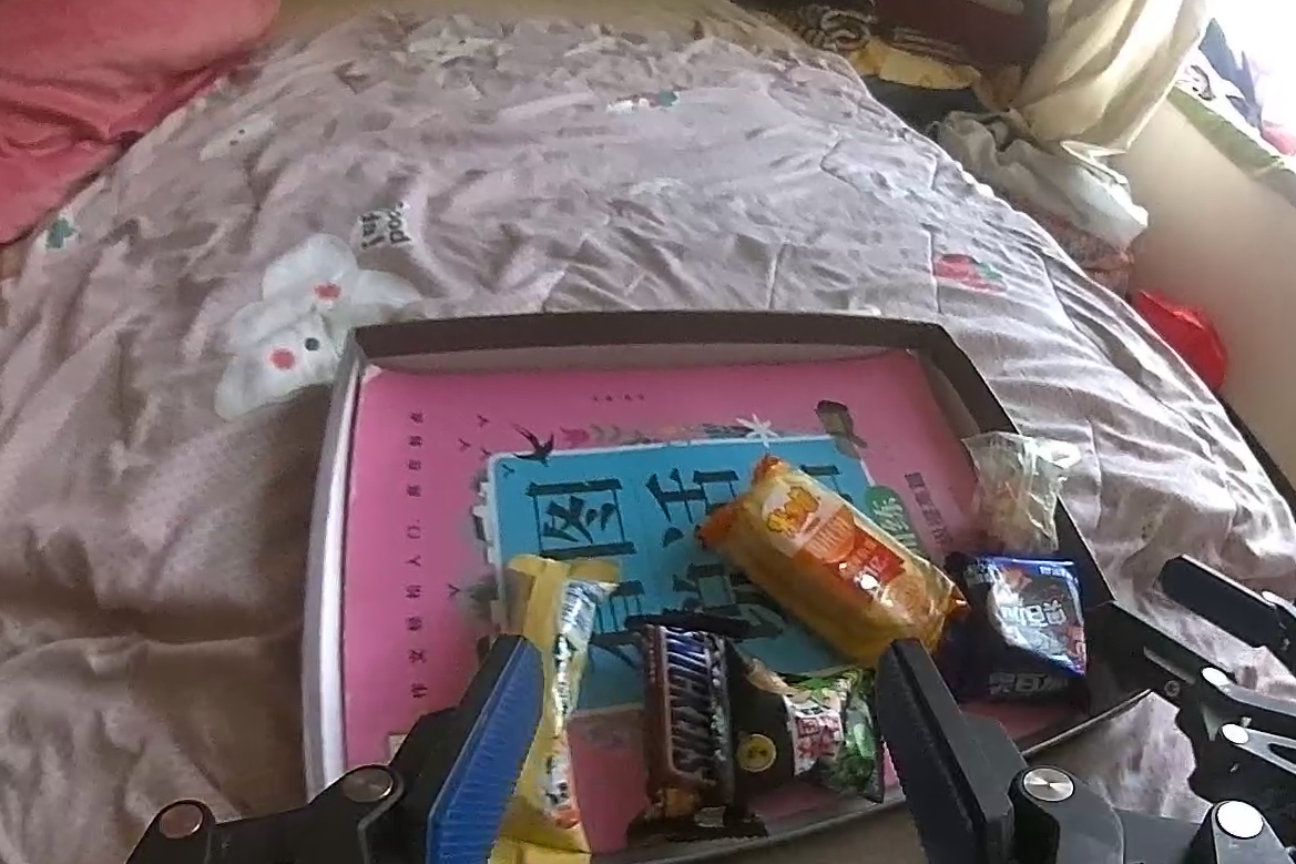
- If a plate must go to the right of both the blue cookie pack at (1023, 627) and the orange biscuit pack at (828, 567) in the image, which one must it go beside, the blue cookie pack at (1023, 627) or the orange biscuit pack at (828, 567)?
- the blue cookie pack
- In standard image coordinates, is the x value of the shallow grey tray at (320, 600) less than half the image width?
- yes
